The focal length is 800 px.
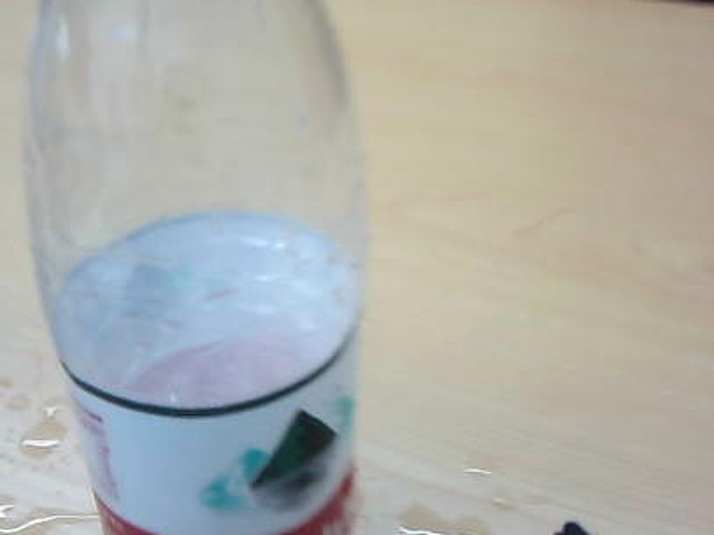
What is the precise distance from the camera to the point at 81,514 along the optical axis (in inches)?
10.81

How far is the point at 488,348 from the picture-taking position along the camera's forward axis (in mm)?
352

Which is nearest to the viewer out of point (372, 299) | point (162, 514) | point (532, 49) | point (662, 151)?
point (162, 514)

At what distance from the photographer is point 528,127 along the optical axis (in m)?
0.53

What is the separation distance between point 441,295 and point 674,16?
487 millimetres

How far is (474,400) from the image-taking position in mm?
326

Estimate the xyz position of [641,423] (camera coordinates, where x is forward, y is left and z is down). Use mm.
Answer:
(319, -111, 61)

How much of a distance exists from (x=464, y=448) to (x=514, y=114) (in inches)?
11.94

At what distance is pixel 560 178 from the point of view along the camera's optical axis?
1.564 ft

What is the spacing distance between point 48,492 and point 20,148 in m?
0.27

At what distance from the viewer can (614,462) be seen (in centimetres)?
30.3

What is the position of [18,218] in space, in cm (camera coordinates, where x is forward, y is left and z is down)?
(42.1, 18.0, -2.6)

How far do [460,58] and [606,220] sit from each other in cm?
23.7

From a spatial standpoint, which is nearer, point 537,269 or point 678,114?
point 537,269

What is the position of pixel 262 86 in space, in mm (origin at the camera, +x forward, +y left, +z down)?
(133, 16, -30)

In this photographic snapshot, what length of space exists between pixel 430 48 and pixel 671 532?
0.46 metres

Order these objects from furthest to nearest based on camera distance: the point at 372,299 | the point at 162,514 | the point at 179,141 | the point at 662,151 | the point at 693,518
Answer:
the point at 662,151 → the point at 372,299 → the point at 693,518 → the point at 162,514 → the point at 179,141

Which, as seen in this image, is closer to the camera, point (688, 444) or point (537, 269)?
point (688, 444)

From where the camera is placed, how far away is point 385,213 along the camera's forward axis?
43.7 centimetres

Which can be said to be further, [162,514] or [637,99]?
[637,99]

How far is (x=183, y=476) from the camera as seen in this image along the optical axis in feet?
0.52

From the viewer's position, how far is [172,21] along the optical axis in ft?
0.41
